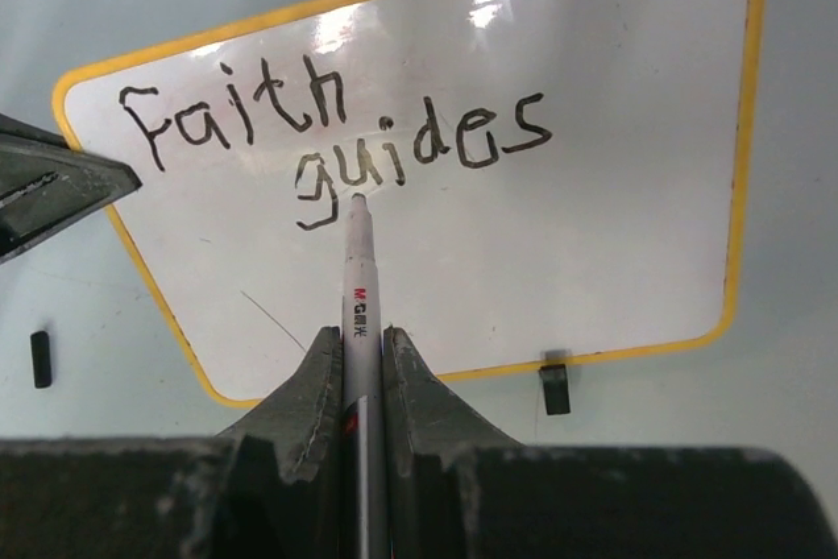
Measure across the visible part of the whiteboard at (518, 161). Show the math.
Actual size ≈ 29.5 cm
Opposite edges: (112, 216), (750, 130)
Apparent size = √((750 − 112)² + (216 − 130)²) = 644 px
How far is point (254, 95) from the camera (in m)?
0.25
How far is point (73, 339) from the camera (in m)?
0.42
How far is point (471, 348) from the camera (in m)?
0.31
